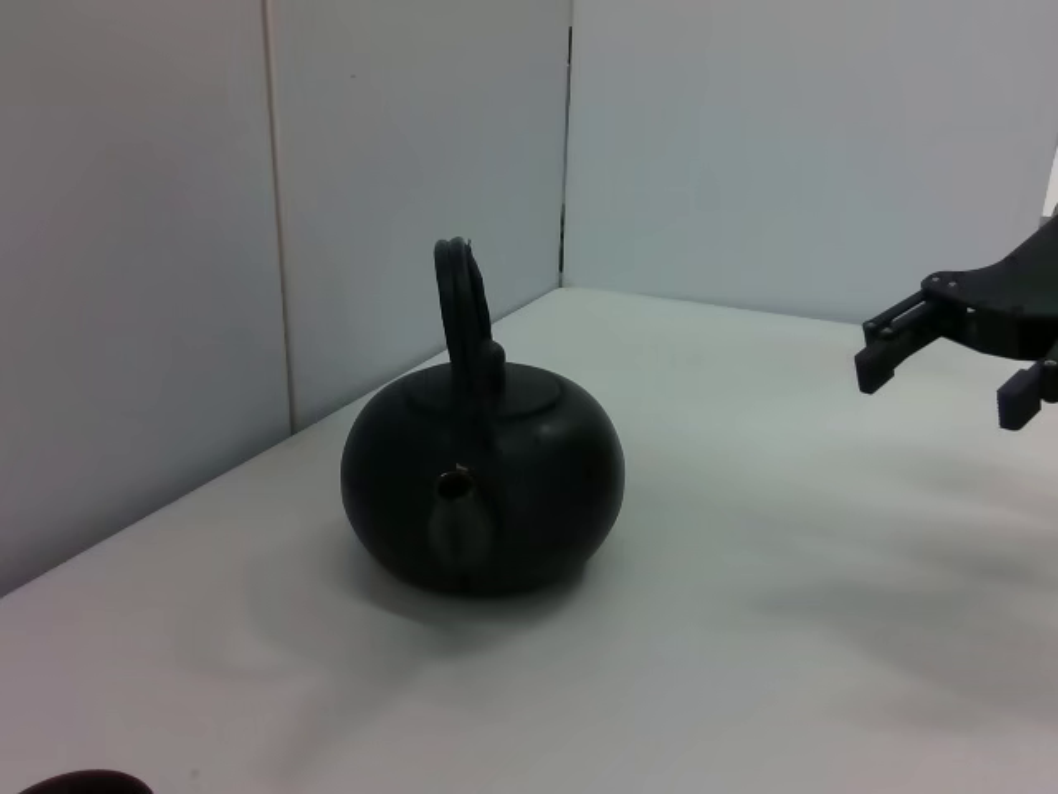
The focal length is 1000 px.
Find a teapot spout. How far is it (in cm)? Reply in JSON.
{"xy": [460, 528], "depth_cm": 38.5}
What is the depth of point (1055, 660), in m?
0.422
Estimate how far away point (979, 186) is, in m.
0.787
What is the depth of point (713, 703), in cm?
39.3
